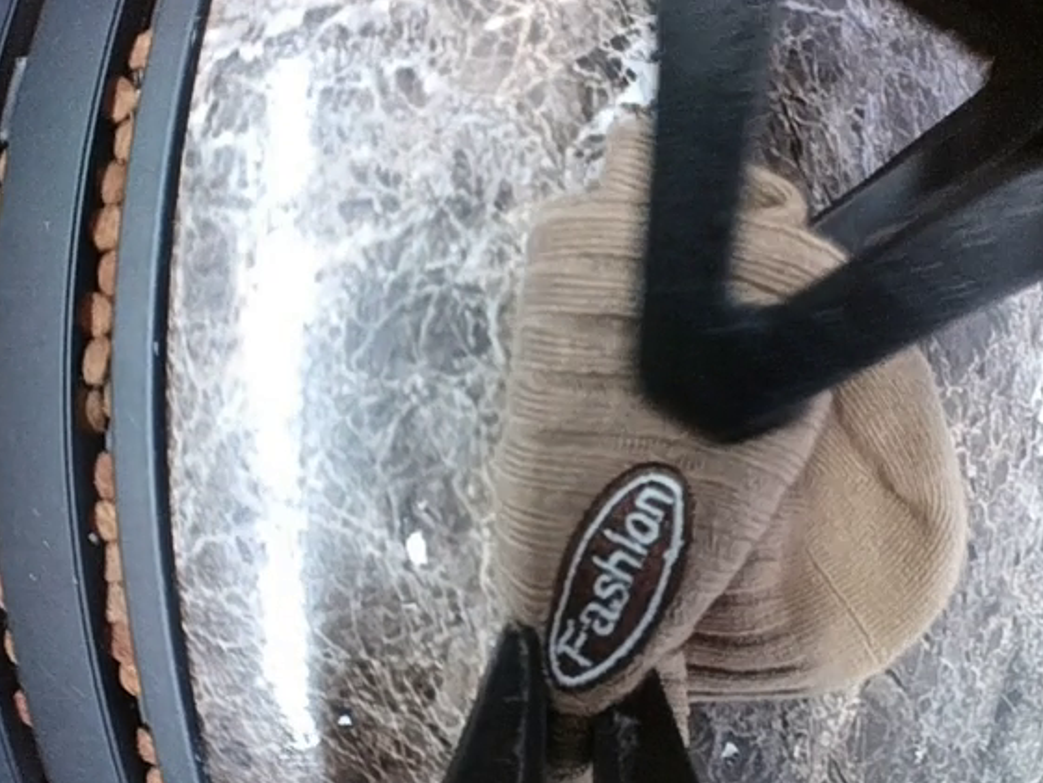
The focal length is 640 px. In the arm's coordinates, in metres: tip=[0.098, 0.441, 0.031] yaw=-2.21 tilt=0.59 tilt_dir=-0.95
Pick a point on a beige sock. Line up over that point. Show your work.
Beige sock: pixel (776, 562)
Spot straight below the gripper: (566, 660)
Gap right in the picture ≈ 0.034 m
Gap up in the picture ≈ 0.009 m
Picture right, in the arm's axes = (cos(yaw), sin(yaw)) = (cos(-2.21), sin(-2.21)) = (-0.597, -0.803)
Picture up, in the arm's axes = (-sin(yaw), cos(yaw)) = (0.803, -0.597)
Move = gap right · picture right + gap up · picture up = 0.034 · (-0.597, -0.803) + 0.009 · (0.803, -0.597) = (-0.013, -0.033) m
New position = tip + move = (0.098, 0.441) + (-0.013, -0.033) = (0.085, 0.408) m
Length of the move = √((-0.013)² + (-0.033)²) = 0.035 m
Lined up to begin with (within 0.02 m)? 0.035 ≥ 0.02, so no
